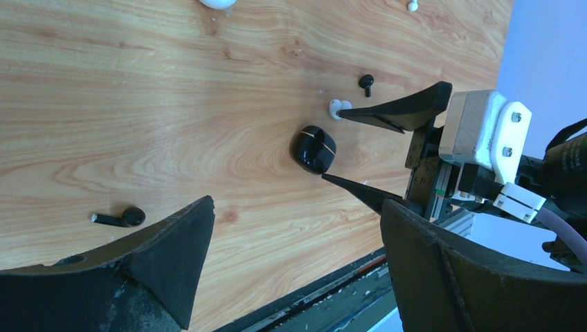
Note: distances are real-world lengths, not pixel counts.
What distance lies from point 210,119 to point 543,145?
82.1 centimetres

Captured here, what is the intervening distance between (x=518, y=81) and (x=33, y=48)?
91.7 cm

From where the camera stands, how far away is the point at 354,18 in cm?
33.7

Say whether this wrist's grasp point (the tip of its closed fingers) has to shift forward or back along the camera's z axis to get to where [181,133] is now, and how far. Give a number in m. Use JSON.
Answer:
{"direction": "forward", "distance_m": 0.080}

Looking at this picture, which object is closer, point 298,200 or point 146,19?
point 146,19

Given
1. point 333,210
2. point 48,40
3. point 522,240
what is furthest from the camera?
point 522,240

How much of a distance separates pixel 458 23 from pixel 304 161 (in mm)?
436

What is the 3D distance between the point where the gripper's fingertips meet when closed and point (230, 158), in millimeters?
131

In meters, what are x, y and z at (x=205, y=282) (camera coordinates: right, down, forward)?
(-0.085, 0.104, 0.272)

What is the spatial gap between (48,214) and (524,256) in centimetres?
98.4

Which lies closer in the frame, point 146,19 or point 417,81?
point 146,19

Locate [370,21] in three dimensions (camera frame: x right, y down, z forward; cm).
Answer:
(8.6, -17.7, 35.7)

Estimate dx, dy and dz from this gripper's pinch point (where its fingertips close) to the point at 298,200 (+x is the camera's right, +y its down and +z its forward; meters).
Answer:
(0.001, 0.018, 0.186)

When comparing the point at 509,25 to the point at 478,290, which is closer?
the point at 478,290

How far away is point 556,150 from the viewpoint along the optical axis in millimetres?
210

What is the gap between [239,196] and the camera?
0.279 metres

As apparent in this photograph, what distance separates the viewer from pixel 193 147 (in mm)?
239

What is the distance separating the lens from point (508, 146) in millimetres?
163

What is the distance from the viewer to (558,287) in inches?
1.92

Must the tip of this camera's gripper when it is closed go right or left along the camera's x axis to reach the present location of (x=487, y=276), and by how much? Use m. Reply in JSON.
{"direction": "right", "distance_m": 0.044}

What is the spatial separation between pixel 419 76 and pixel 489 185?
34.4cm

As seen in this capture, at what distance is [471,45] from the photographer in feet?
1.928

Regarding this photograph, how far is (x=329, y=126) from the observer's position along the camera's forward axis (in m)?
0.346

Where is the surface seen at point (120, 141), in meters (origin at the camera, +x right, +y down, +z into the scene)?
(-0.121, -0.019, 0.202)

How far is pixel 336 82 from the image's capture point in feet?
1.114

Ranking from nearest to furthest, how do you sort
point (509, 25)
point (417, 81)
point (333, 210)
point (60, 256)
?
point (60, 256) < point (333, 210) < point (417, 81) < point (509, 25)

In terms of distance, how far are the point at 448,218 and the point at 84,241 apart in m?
0.724
